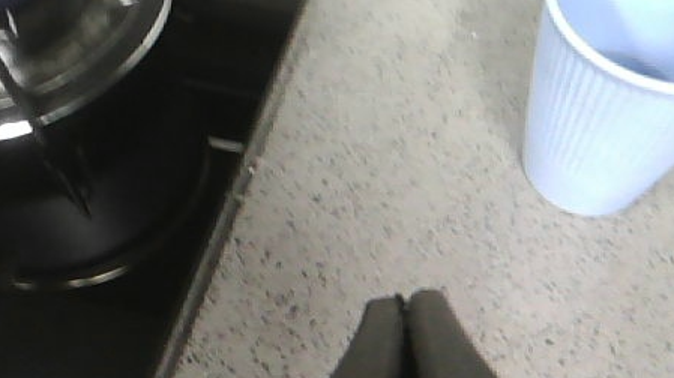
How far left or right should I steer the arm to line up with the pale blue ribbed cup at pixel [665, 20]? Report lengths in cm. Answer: right by 10.4
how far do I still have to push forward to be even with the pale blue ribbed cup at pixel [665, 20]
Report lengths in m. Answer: 0.194
